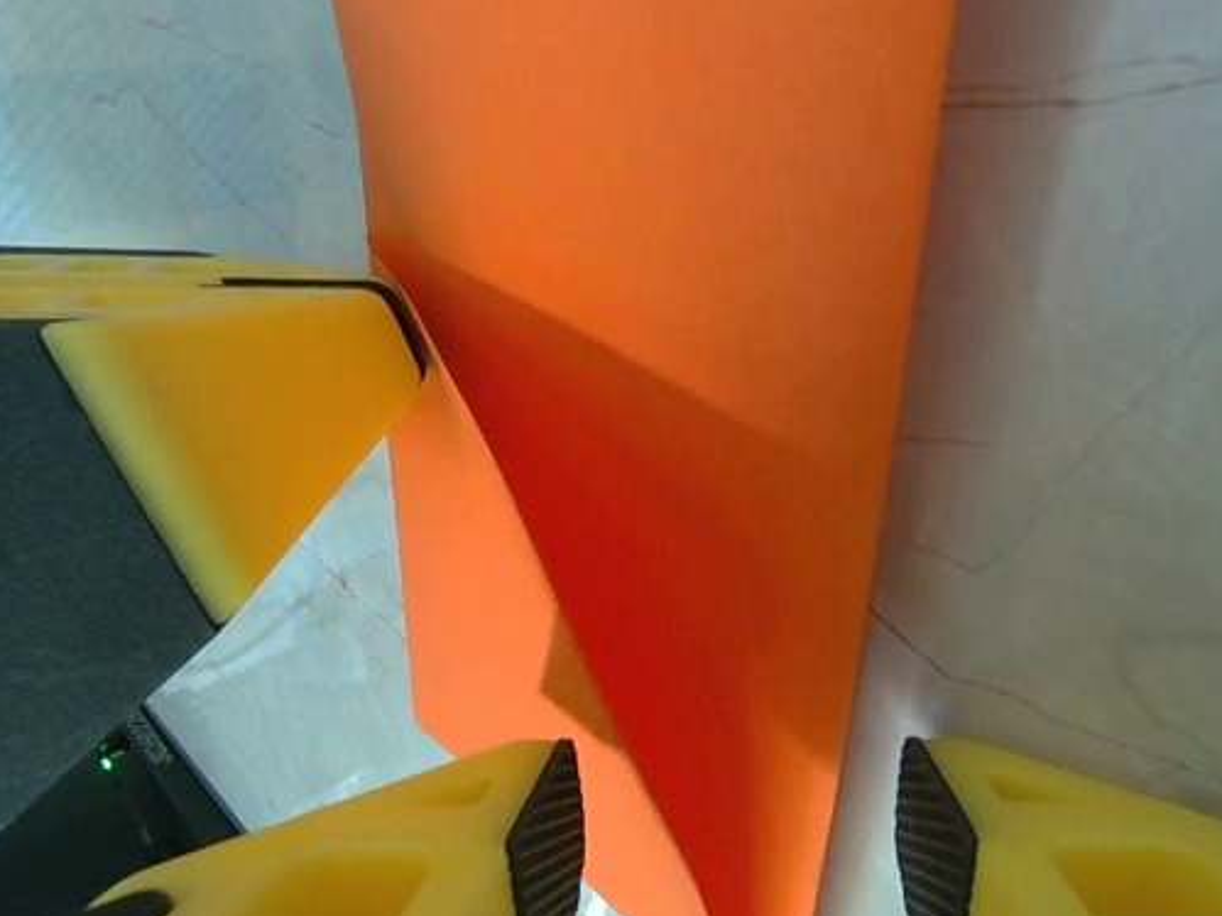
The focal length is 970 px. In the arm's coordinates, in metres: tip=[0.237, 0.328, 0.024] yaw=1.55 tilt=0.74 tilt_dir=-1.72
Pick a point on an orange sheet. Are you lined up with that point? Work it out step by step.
Orange sheet: pixel (650, 55)
Spot straight below the gripper: (823, 720)
Gap right in the picture ≈ -0.019 m
Gap up in the picture ≈ 0.067 m
Picture right, in the arm's axes = (cos(yaw), sin(yaw)) = (cos(1.55), sin(1.55)) = (0.021, 1.000)
Picture up, in the arm's axes = (-sin(yaw), cos(yaw)) = (-1.000, 0.021)
Move = gap right × picture right + gap up × picture up = -0.019 × (0.021, 1.000) + 0.067 × (-1.000, 0.021) = (-0.067, -0.018) m
New position = tip + move = (0.237, 0.328) + (-0.067, -0.018) = (0.170, 0.310) m
Distance to move = √((-0.067)² + (-0.018)²) = 0.069 m
Lined up (within 0.02 m)? 0.069 ≥ 0.02, so no
